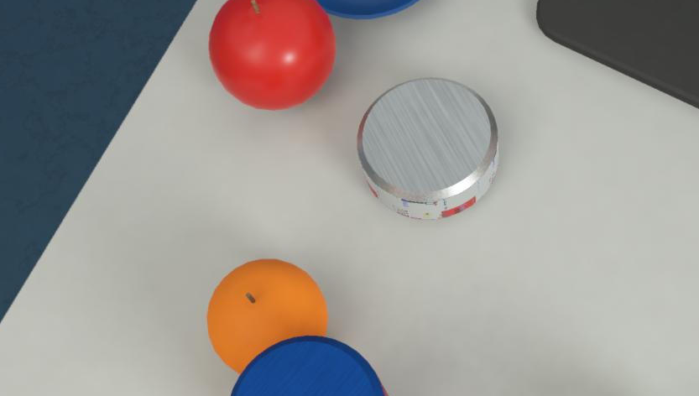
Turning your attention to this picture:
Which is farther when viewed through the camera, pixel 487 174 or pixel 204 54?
pixel 204 54

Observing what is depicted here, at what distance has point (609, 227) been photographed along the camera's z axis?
0.535m

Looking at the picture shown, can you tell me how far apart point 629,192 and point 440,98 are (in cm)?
12.7

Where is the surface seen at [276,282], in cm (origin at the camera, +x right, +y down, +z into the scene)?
(-3.9, 4.6, 49.0)

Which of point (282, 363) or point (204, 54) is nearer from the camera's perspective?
point (282, 363)

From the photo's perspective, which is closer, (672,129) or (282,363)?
(282,363)

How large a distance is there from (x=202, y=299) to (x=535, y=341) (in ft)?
0.663

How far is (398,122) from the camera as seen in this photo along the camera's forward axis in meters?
0.548

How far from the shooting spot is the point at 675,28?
0.573m

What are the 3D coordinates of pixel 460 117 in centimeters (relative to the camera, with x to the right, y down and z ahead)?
(6.6, -4.9, 54.3)

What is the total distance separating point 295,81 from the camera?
0.558 meters

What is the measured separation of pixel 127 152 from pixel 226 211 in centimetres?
8.8

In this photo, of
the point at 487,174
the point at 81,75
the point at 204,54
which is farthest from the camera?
the point at 81,75

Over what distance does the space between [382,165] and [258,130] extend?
0.353 ft

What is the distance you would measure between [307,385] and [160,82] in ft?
0.986

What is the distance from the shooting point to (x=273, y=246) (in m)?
0.566

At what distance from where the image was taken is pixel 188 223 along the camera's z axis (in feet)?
1.913

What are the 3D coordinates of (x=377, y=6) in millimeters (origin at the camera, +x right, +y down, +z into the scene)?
(19, -132, 625)

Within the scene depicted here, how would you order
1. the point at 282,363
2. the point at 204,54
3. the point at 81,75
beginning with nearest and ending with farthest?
the point at 282,363 → the point at 204,54 → the point at 81,75

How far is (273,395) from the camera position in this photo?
412 mm

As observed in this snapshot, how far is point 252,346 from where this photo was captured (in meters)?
0.481

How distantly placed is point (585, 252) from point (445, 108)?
4.68 inches

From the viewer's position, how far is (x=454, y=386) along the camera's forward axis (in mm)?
510
